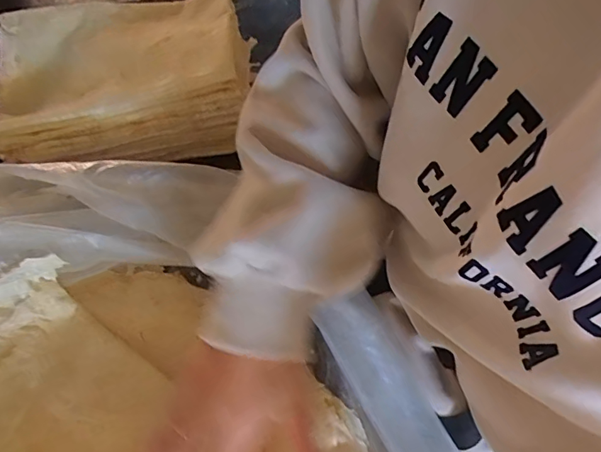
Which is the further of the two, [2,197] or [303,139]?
[2,197]

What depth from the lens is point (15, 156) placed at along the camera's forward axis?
516 mm

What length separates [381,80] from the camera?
32.2 cm

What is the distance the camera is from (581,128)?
16.9cm

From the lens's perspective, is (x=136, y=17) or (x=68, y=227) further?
(x=136, y=17)

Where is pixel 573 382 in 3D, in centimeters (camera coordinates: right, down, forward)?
(12.5, 7.1, 21.1)

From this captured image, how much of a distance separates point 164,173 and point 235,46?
0.160 meters

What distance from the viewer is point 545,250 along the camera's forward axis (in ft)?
0.632

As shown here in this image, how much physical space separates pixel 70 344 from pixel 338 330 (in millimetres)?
229

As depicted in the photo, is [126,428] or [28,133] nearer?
[126,428]

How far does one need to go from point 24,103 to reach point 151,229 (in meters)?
0.236

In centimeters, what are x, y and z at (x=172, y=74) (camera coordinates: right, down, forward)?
(-12.9, -15.2, 46.7)

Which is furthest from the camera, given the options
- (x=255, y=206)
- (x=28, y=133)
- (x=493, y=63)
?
(x=28, y=133)

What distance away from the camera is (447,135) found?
0.799 ft

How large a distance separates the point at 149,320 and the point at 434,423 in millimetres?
263

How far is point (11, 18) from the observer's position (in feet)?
1.813

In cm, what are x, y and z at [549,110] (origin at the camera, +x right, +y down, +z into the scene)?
(10.4, -4.8, 19.2)

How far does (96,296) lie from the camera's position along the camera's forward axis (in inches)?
16.99

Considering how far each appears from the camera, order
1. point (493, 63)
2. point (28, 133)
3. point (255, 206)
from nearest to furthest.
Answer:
point (493, 63) → point (255, 206) → point (28, 133)

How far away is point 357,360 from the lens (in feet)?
1.339

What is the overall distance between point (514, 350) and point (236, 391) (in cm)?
18.5

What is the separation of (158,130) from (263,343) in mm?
295

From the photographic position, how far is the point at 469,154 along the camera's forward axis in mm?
235
